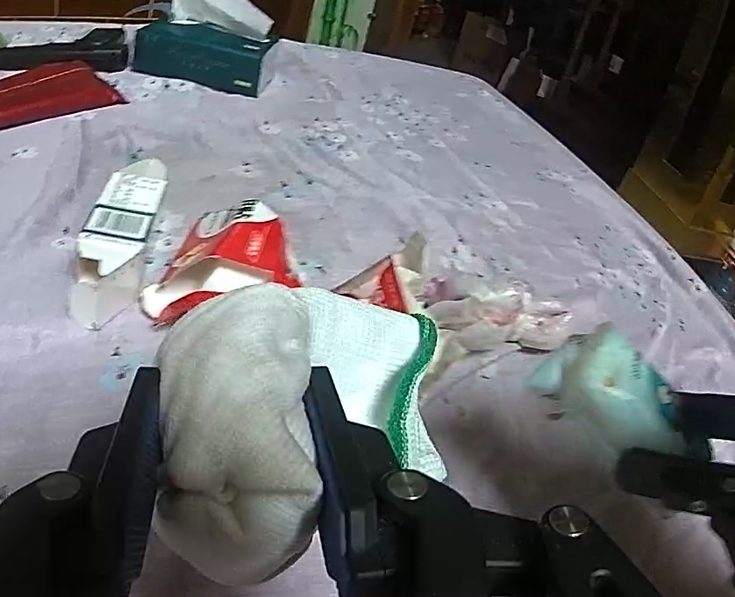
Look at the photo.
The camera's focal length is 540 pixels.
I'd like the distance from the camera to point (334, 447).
Approximately 0.095 metres.
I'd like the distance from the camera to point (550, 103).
Approximately 3.070 metres.
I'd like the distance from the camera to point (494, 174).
Approximately 0.538 metres.
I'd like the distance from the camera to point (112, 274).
Approximately 0.242 metres.
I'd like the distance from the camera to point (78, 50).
Approximately 0.463 metres.
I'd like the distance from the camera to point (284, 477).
Approximately 0.091 metres.
